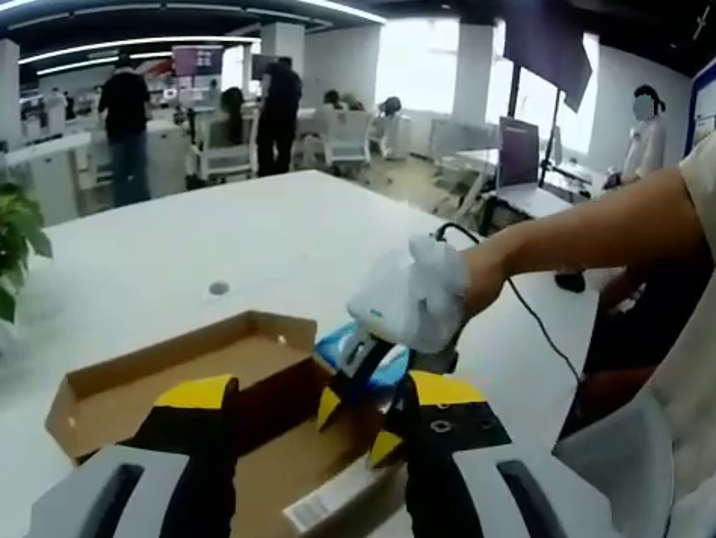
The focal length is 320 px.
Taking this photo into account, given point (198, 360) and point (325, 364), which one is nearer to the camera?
point (325, 364)

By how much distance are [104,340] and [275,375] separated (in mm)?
324

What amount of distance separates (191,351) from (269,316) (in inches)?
4.92

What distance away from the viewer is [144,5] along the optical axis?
2.659 meters

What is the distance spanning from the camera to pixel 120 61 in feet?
5.379

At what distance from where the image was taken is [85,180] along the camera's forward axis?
2.153 m

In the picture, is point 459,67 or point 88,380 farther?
point 459,67

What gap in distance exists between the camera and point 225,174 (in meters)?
2.383

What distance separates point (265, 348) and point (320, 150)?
2.887m

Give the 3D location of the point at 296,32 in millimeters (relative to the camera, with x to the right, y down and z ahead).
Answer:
(-1112, -4714, 5034)

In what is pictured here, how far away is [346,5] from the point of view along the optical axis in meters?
3.726

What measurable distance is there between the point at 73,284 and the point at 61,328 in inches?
5.72

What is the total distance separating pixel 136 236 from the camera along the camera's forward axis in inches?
26.54

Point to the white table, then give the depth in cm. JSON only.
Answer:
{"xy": [265, 231], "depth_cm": 78.2}

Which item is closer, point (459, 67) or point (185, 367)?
point (185, 367)

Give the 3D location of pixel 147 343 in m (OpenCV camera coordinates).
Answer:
(-0.323, 0.127, 0.412)

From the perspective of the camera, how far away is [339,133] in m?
2.921

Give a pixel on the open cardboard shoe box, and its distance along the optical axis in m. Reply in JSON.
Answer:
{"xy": [114, 387], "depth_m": 0.309}

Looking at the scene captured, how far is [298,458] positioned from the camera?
1.032 ft
